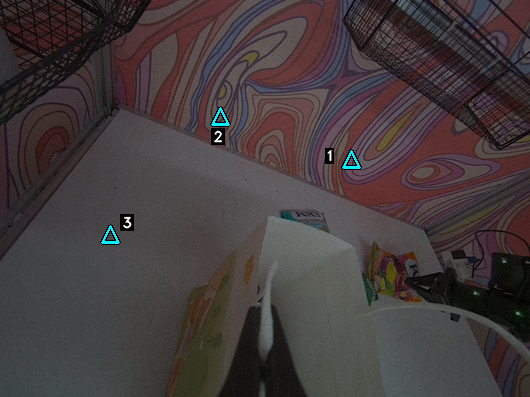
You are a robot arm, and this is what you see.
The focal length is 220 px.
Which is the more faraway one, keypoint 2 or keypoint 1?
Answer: Keypoint 1
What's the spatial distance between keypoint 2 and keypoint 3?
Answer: Approx. 38.6 centimeters
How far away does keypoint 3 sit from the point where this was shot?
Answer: Approx. 38.7 centimeters
